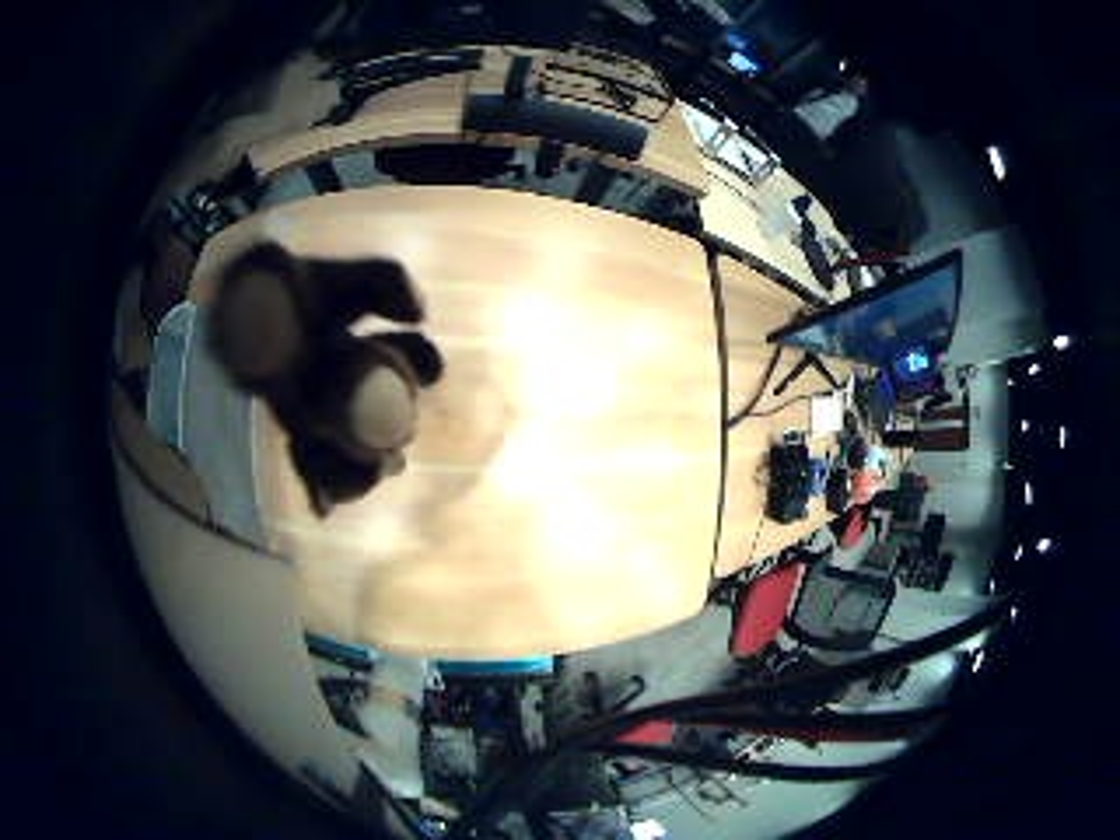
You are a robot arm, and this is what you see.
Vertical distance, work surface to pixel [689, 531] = 0.000 metres
